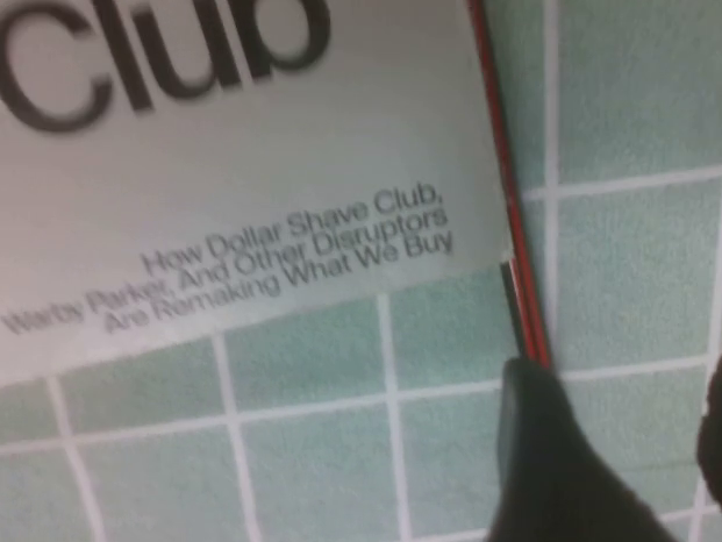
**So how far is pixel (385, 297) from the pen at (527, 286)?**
My estimate is 3.3 cm.

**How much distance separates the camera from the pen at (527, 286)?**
About 16.3 cm from the camera.

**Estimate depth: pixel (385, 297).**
About 16.4 cm.

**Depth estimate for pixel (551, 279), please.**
It's about 16.5 cm away.

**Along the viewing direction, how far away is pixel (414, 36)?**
It's about 12.1 cm away.

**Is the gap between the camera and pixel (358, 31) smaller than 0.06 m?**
No.

